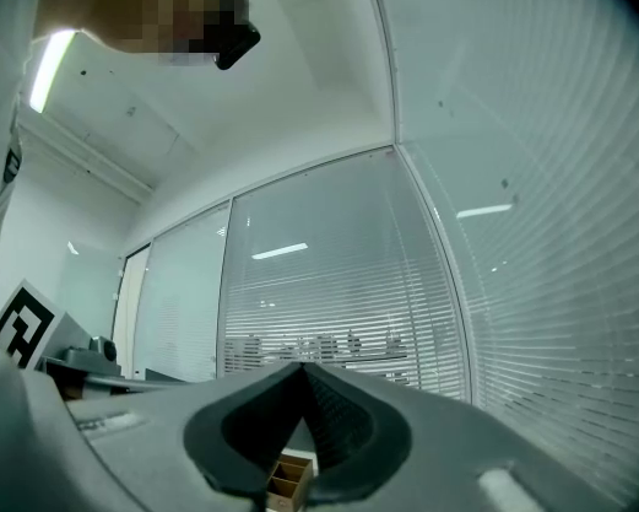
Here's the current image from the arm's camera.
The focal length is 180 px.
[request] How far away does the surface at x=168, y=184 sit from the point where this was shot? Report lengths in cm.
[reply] 175 centimetres
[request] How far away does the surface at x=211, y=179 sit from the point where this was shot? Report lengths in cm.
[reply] 142 centimetres
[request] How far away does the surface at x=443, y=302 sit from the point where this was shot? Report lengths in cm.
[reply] 66 centimetres
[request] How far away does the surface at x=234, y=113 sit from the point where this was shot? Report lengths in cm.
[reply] 155 centimetres
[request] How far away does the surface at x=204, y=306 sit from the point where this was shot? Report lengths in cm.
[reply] 95 centimetres
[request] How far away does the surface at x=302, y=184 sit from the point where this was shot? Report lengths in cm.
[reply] 108 centimetres
